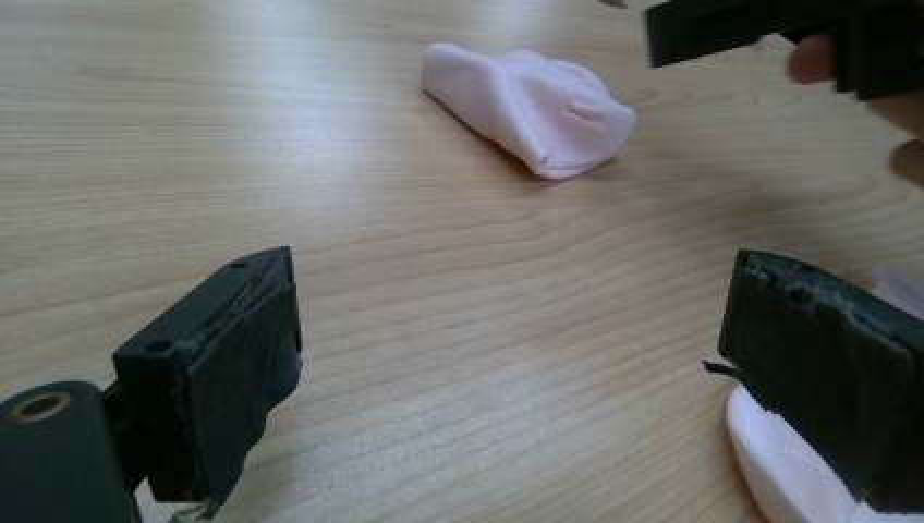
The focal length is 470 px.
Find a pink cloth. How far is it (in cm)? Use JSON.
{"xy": [541, 105], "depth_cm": 20.4}
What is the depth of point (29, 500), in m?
0.045
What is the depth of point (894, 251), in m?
0.258
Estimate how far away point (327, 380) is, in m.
0.120
